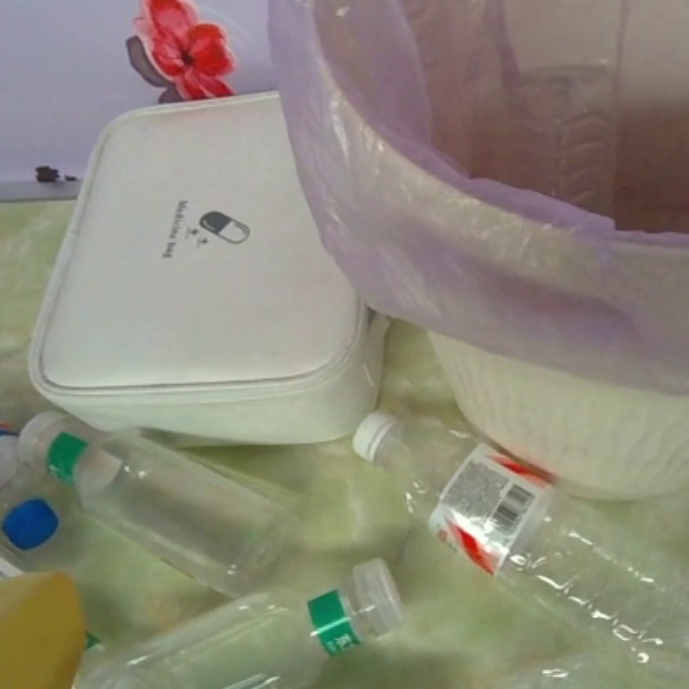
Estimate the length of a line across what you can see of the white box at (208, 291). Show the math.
True size ~ 26.0 cm
Opposite edges: (208, 103), (208, 442)
Size in the image = 442 - 103 = 339 px
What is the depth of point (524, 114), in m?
0.421
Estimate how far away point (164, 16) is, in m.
0.502
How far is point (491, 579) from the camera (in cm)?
41.8
